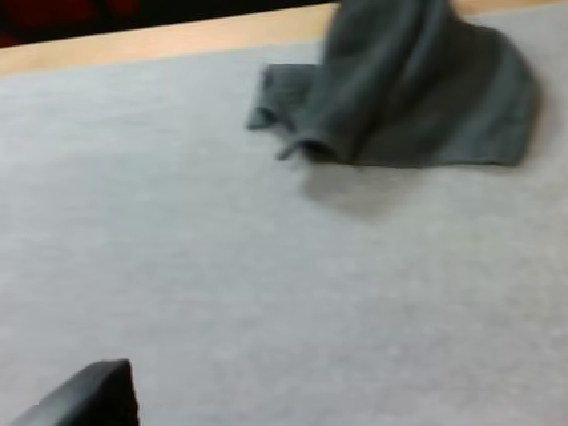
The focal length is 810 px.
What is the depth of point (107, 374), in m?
0.10
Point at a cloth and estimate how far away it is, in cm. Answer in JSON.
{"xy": [414, 87], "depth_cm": 61.6}
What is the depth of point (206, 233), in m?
0.60
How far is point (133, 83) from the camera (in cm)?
77.6
